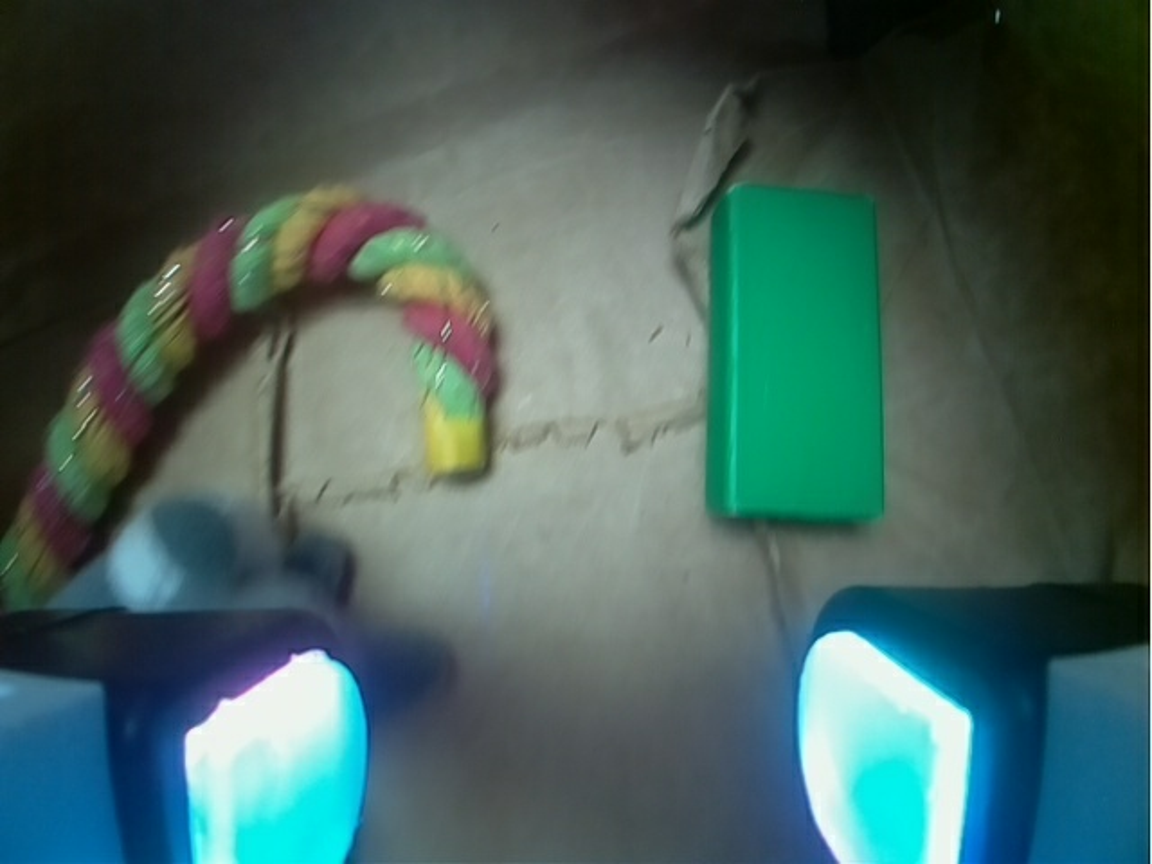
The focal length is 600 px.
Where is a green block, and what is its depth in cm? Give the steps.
Location: (796, 353)
Endpoints: (795, 189), (795, 521)
Size in pixels = 521 − 189 = 332 px
True size ≈ 6.2 cm
Depth = focal length × true size / size in pixels = 600 × 6.2 / 332 = 11.2 cm
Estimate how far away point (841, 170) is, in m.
0.123
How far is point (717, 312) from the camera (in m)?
0.113
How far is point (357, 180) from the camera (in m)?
0.137
